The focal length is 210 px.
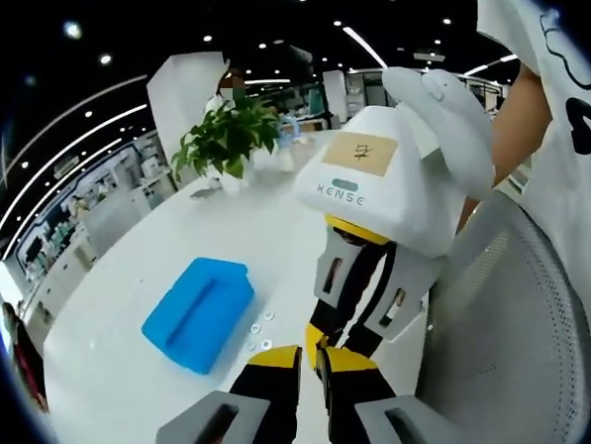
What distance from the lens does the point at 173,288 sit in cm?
28.7

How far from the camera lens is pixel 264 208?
55.7 cm

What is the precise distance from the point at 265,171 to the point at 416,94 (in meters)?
0.833

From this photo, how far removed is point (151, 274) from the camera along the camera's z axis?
1.409ft

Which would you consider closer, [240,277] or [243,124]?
[240,277]

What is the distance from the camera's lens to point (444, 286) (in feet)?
0.735

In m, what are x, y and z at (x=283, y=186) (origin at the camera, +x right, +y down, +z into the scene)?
(-0.039, -0.113, 0.663)

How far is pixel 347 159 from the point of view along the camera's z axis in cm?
6.8

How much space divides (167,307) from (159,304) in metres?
0.016

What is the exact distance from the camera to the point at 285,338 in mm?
234

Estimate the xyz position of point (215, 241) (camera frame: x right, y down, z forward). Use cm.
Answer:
(-19.5, 4.3, 47.9)

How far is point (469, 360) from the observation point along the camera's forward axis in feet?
0.409

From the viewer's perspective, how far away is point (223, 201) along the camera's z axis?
2.249ft

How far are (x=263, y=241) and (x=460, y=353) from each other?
15.43 inches

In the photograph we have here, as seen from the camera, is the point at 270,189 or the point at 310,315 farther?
the point at 270,189

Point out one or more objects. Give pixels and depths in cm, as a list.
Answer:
- leafy green plant [228, 136]: 55.5 cm

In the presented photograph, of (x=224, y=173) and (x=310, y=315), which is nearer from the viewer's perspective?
(x=310, y=315)

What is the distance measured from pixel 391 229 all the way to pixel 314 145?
0.586 metres
